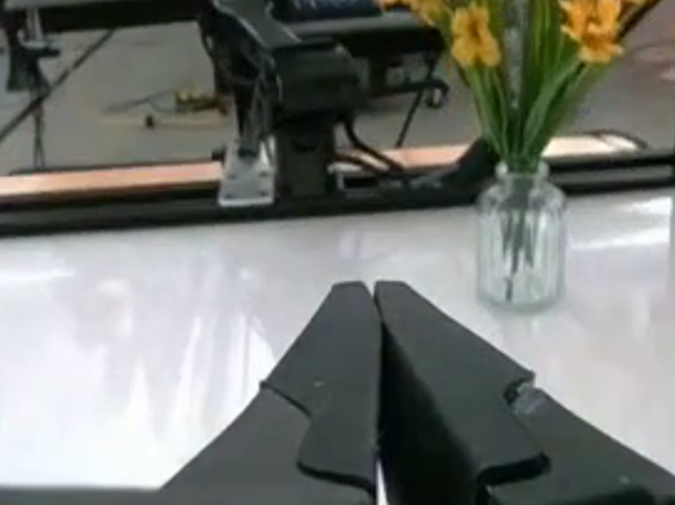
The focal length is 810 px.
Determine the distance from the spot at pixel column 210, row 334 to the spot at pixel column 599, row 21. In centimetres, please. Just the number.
32.3
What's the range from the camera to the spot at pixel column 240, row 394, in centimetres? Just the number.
50.5
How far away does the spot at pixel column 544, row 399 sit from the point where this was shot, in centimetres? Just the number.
7.5
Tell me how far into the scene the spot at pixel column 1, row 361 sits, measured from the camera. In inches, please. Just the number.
21.5
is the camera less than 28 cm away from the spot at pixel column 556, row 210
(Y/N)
N.
